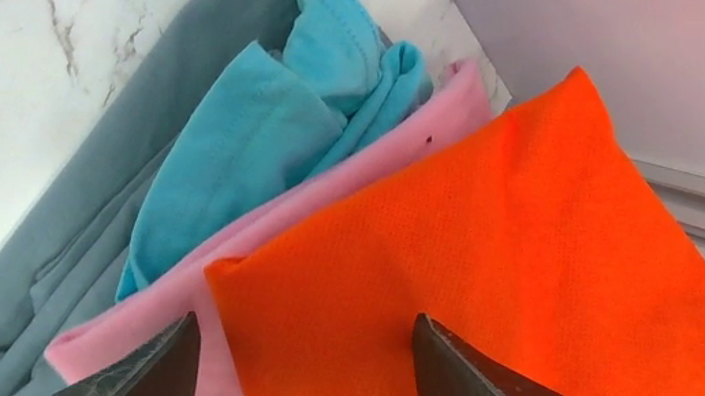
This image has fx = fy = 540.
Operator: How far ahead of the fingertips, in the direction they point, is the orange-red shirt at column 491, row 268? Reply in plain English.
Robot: About 1.2 inches.
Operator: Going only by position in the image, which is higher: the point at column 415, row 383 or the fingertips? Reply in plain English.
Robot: The fingertips are higher in the image.
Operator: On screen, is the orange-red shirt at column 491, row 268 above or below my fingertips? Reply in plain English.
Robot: The orange-red shirt at column 491, row 268 appears above the fingertips in the image.
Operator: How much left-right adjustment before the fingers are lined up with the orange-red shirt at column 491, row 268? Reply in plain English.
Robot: Around 2.4 inches right.
